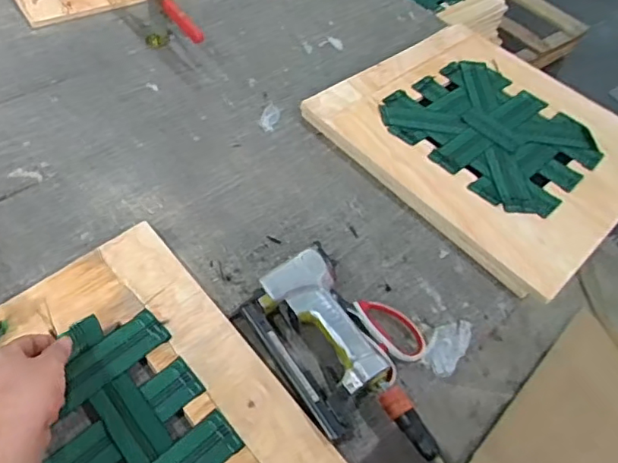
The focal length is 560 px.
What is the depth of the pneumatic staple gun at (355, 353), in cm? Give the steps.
Endpoints: (278, 265), (432, 462)
Physical size ≈ 27.5 cm
Apparent size = √((432 - 278)² + (462 - 265)²) = 250 px
Depth = focal length × physical size / apparent size = 560 × 27.5 / 250 = 61.6 cm
